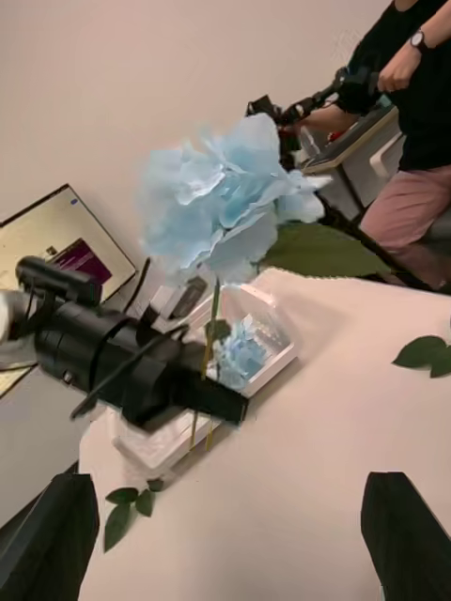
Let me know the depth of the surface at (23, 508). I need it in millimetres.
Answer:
2394 millimetres
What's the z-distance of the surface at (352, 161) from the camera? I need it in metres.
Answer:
1.700 metres
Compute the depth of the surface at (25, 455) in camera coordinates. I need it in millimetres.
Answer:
2341 millimetres
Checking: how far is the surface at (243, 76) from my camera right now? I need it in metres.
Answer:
2.170 metres
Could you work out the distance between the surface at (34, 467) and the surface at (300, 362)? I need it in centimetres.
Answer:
239.7 centimetres
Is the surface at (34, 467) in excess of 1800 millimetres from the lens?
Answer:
yes
